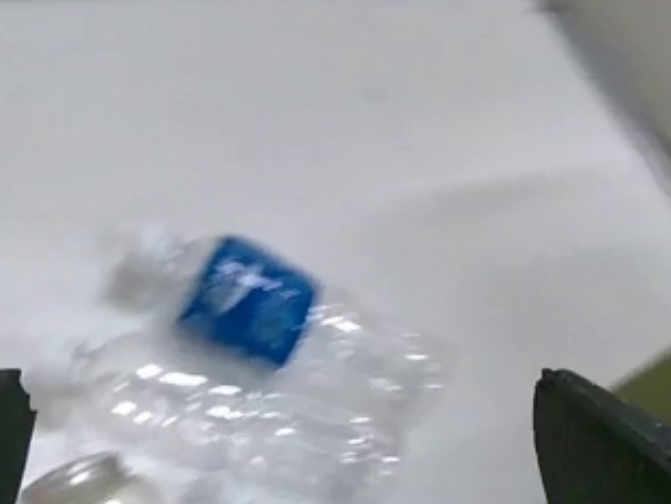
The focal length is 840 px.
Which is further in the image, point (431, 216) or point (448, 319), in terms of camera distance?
point (431, 216)

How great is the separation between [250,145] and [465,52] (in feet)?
0.879

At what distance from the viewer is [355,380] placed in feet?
1.817

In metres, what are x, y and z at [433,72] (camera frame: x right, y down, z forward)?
(0.086, -0.157, 0.753)

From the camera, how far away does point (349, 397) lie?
54.6 cm

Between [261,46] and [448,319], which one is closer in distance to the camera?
[448,319]

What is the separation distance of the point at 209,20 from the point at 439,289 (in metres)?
0.279

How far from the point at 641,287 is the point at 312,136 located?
312 millimetres

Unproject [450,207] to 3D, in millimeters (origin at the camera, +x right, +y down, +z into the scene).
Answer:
(91, -34, 676)

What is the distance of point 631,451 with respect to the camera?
106 mm

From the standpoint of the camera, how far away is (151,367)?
1.634 feet

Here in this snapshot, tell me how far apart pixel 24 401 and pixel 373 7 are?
669 millimetres

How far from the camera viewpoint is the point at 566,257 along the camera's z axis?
703mm

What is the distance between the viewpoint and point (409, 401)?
565 millimetres

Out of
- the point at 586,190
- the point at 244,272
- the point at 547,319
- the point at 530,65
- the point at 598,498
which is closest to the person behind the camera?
the point at 598,498

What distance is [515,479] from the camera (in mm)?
569

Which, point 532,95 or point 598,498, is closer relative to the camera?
point 598,498

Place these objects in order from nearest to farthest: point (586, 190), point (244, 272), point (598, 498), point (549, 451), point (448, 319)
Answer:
point (598, 498), point (549, 451), point (244, 272), point (448, 319), point (586, 190)

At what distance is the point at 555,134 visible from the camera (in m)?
0.782

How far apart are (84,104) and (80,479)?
283 mm

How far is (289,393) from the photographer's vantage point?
52.9 cm

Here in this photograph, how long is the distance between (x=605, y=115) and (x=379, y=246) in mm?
335

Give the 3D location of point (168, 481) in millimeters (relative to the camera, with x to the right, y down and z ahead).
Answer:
(-95, 130, 468)
